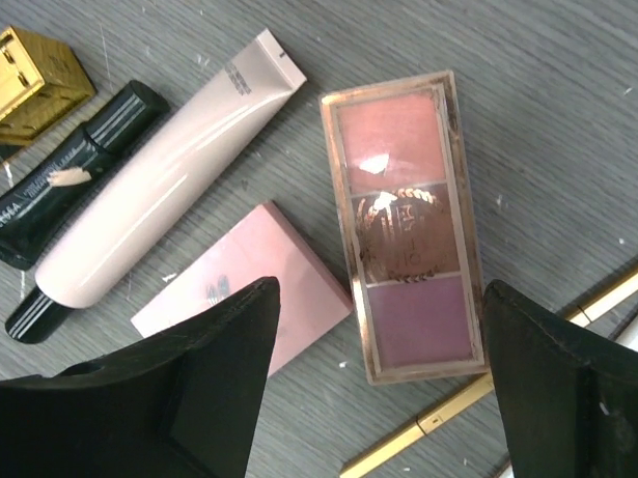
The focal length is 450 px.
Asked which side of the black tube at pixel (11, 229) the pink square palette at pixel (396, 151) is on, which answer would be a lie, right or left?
left
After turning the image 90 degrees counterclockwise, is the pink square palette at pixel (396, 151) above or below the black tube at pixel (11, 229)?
above
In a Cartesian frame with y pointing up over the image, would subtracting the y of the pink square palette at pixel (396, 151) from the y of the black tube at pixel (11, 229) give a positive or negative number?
negative
